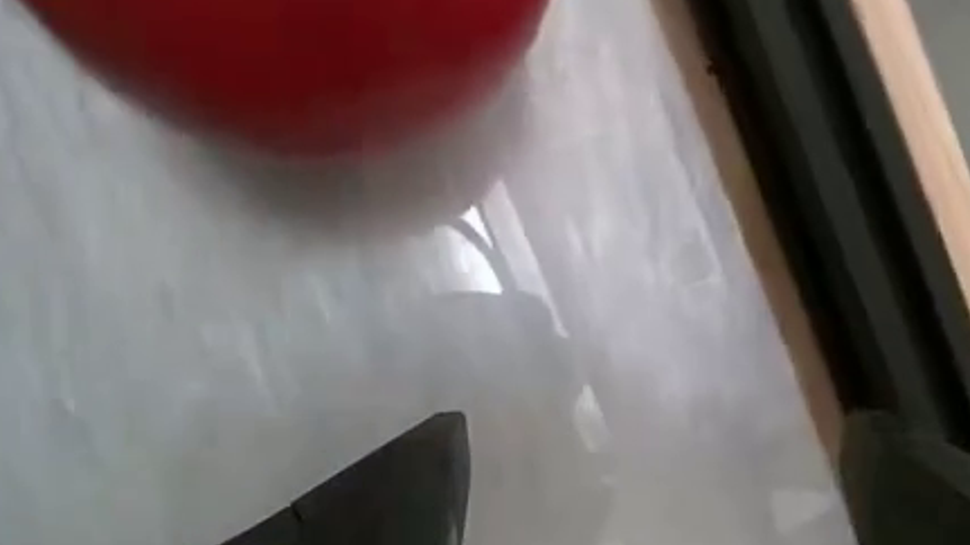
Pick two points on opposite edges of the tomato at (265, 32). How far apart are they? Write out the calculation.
Actual size ≈ 5.5 cm
Edge pixels: (52, 32), (534, 32)
Size in pixels = 534 - 52 = 482 px
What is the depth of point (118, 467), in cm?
11.7
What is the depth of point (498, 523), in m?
0.127
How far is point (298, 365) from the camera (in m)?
0.123
